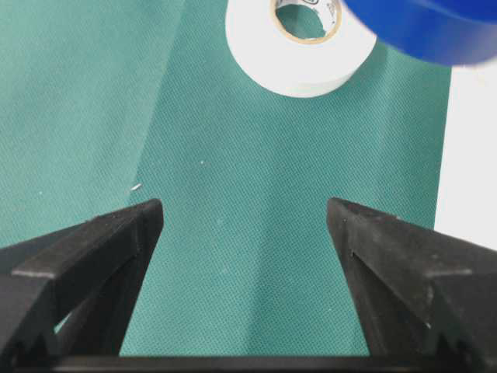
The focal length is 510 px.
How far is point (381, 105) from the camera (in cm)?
26.4
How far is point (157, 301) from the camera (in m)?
0.226
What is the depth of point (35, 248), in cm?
10.4
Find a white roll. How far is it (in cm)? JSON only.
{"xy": [292, 66], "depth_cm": 24.1}
